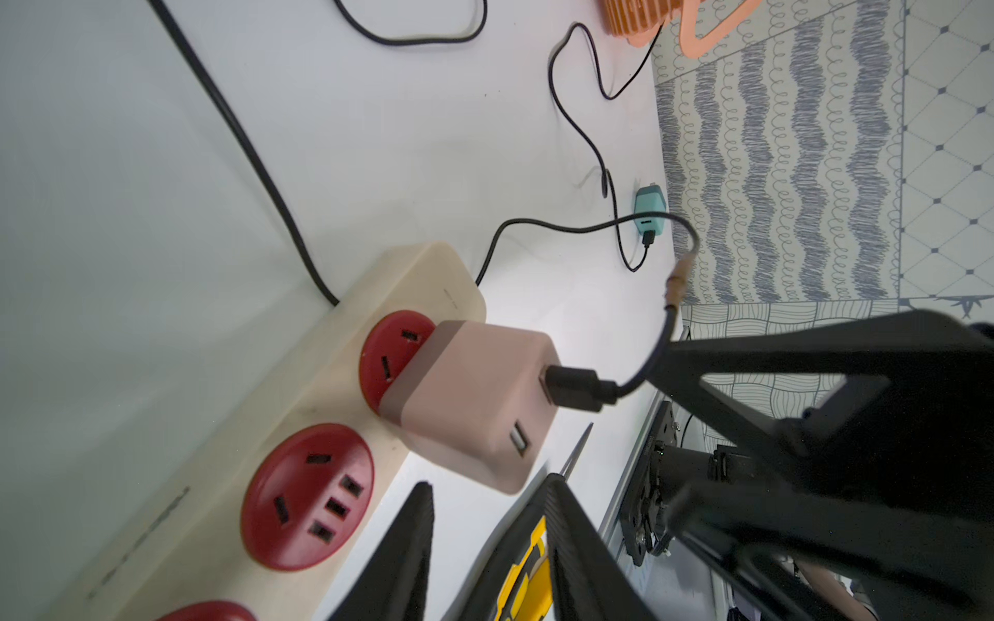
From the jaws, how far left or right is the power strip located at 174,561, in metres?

Left 0.071 metres.

